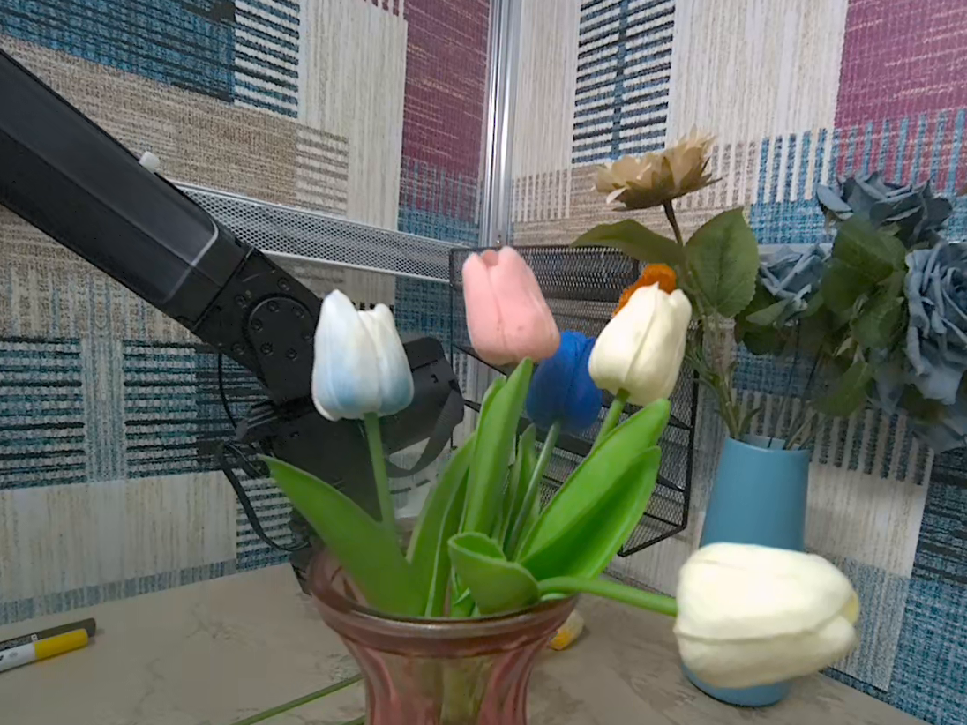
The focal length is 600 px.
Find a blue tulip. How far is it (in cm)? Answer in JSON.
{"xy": [562, 399], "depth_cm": 26.9}
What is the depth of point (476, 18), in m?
0.876
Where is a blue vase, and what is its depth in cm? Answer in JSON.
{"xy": [756, 510], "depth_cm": 50.0}
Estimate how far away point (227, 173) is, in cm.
68.4
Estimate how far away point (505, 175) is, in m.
0.911
